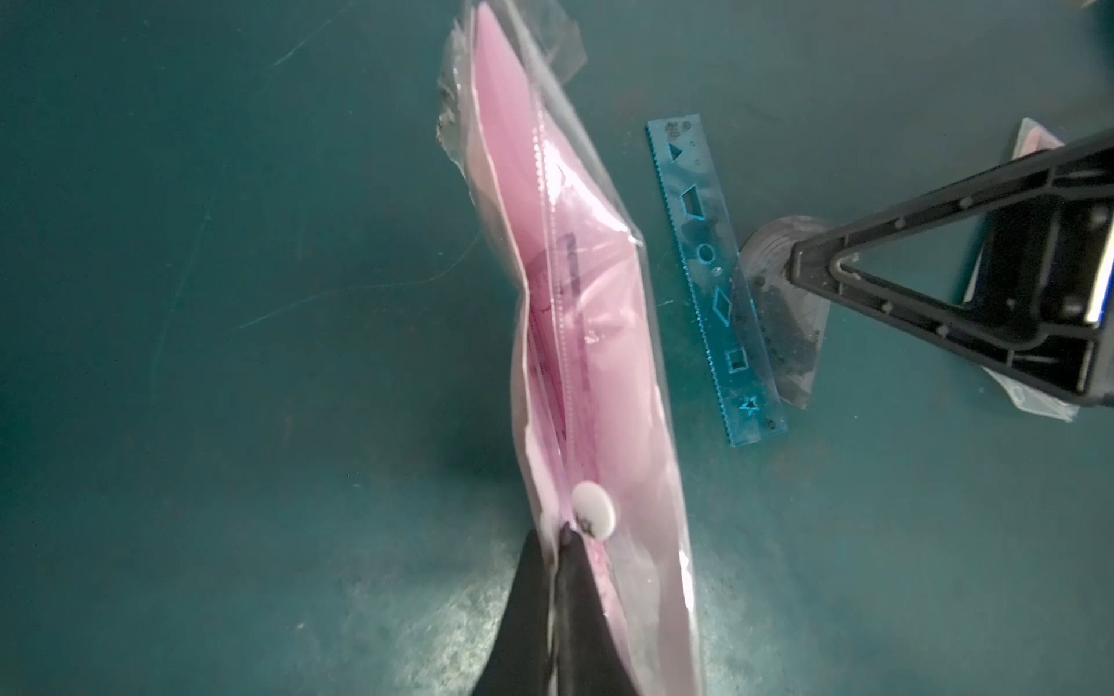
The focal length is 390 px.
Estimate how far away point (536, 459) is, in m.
0.086
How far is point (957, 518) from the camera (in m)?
0.201
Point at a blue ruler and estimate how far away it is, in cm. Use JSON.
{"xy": [752, 409], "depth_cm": 18.8}
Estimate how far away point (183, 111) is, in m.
0.159
